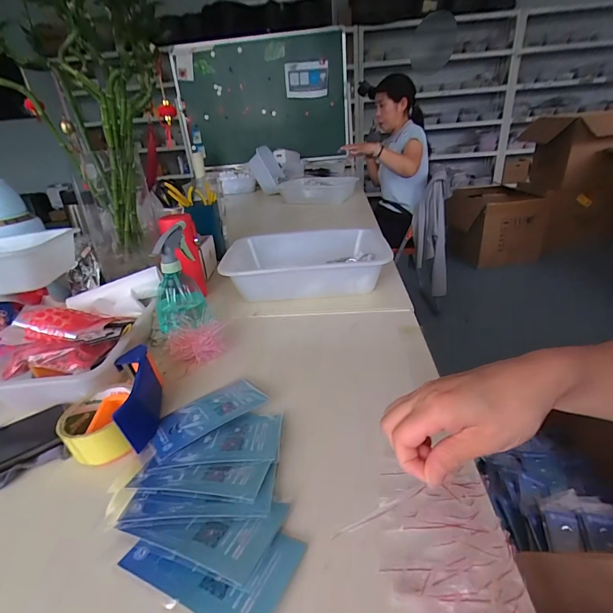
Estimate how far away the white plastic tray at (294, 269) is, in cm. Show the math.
Endpoints: (218, 272), (393, 257)
True size ≈ 37.3 cm
Size in the image = √((393 − 218)² + (272 − 257)²) = 176 px
Focal length ≈ 360 px
Depth = focal length × true size / size in the image = 360 × 37.3 / 176 = 76.3 cm
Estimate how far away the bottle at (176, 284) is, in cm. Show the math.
Endpoints: (168, 229), (196, 327)
True size ≈ 16.7 cm
Size in the image = √((196 − 168)² + (327 − 229)²) = 102 px
Depth = focal length × true size / size in the image = 360 × 16.7 / 102 = 58.9 cm
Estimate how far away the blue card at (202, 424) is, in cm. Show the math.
Endpoints: (150, 444), (257, 387)
True size ≈ 15.0 cm
Size in the image = √((257 − 150)² + (444 − 387)²) = 121 px
Depth = focal length × true size / size in the image = 360 × 15.0 / 121 = 44.6 cm
